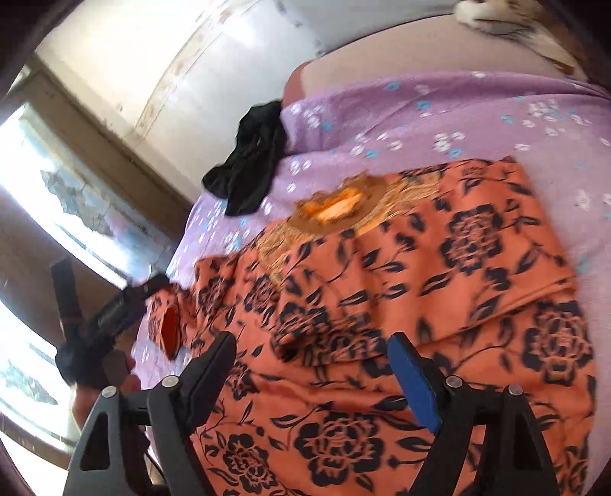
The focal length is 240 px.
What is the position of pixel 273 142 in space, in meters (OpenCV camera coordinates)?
(-0.089, -0.315, 0.518)

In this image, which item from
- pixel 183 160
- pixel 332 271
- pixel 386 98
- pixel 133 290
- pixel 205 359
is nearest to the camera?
pixel 205 359

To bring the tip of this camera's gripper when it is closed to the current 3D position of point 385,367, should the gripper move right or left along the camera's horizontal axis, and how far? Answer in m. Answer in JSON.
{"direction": "right", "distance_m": 0.060}

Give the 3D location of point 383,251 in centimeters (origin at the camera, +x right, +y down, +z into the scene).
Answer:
(7.4, -1.7, 22.6)

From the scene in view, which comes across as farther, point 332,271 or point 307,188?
point 307,188

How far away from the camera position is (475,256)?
0.548 feet

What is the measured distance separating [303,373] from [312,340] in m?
0.03

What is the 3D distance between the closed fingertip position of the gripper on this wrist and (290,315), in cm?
10.4

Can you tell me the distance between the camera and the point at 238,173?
1.688 ft

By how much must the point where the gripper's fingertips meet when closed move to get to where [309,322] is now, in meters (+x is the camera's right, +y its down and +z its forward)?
(-0.001, 0.013, 0.084)

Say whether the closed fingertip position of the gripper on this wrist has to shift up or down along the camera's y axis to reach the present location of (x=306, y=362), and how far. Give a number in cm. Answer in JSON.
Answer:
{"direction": "down", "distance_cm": 5.2}

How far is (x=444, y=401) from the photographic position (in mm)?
63

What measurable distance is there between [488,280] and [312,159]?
41.0cm

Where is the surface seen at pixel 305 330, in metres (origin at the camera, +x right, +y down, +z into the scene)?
(-0.004, 0.057, 0.210)

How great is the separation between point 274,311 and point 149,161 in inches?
47.68

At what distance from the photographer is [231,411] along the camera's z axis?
0.22 metres

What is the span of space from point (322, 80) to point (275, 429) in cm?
59.7

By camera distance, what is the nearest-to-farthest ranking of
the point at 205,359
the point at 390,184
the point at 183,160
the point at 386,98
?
the point at 205,359 < the point at 390,184 < the point at 386,98 < the point at 183,160

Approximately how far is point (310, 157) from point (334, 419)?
46.3 centimetres

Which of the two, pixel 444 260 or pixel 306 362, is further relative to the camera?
pixel 306 362

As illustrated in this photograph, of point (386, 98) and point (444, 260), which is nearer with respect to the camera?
point (444, 260)

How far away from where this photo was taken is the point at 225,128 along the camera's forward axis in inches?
31.95

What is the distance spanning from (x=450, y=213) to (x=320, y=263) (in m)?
0.15

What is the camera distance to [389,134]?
359 millimetres

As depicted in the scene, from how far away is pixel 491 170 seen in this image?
0.614 feet

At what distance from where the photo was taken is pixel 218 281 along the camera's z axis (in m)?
0.37

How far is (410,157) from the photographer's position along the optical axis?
30.6cm
